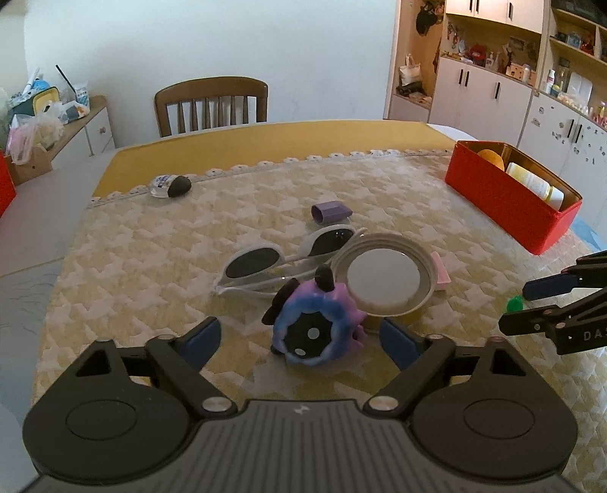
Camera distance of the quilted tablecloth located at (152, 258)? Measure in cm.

Looks like 22.9 cm.

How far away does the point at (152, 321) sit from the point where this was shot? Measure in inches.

Looks like 7.2 in.

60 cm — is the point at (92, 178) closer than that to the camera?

Yep

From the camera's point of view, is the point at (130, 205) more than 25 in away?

Nope

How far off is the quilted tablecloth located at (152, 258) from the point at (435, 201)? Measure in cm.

Approximately 32.1 cm.

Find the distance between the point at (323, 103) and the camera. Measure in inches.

Roughly 45.9 in from the viewpoint.

